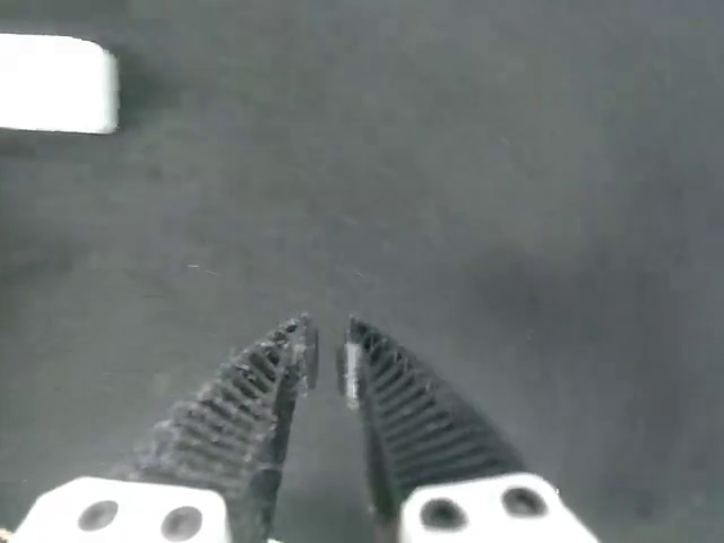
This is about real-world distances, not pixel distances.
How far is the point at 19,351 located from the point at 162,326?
56 mm

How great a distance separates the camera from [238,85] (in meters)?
0.194

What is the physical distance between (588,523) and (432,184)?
0.177 m

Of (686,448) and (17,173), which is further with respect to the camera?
(686,448)

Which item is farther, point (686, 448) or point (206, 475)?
point (686, 448)

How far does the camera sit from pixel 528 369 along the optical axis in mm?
226

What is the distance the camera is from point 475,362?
0.223 meters

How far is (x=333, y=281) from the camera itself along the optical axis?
0.211 meters

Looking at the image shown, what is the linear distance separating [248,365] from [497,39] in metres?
0.162

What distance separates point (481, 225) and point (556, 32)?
8.0 cm

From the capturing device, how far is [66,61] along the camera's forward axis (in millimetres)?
186

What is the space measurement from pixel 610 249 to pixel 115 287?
204 mm

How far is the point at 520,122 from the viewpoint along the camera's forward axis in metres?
0.207

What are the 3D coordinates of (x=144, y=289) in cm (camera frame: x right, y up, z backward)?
(-8.4, -1.0, -20.5)

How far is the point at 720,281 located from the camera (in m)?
0.228

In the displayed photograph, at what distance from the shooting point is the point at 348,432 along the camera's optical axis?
0.735 feet

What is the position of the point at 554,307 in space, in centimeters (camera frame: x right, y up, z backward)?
(8.6, -1.9, -22.2)

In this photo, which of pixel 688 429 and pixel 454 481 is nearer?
pixel 454 481

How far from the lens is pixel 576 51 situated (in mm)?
204

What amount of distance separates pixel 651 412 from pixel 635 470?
0.029 metres

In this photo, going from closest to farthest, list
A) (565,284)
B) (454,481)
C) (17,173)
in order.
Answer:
(454,481) → (17,173) → (565,284)

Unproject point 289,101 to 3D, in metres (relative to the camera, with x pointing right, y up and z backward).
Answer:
(-0.025, 0.062, -0.197)

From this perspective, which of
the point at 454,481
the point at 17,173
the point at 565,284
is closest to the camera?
the point at 454,481
